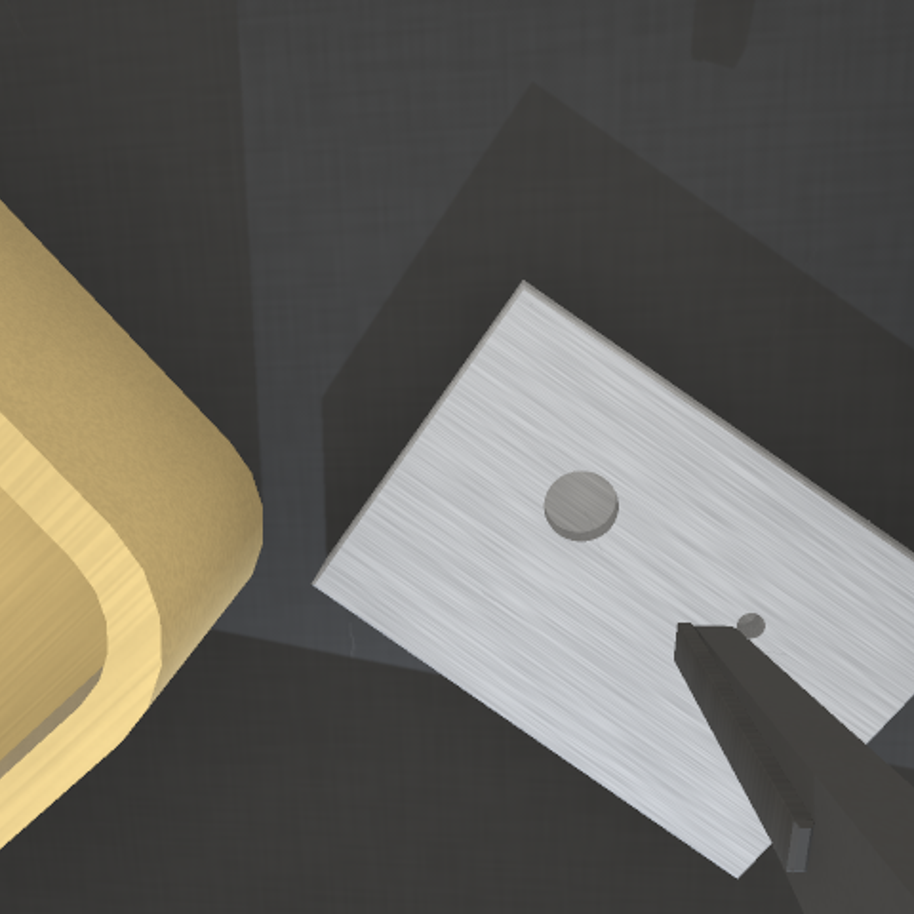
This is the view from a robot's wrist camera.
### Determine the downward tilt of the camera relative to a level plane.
76 deg.

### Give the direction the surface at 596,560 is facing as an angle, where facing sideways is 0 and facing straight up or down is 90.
90 deg.

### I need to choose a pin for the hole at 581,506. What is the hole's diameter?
1 centimetre.

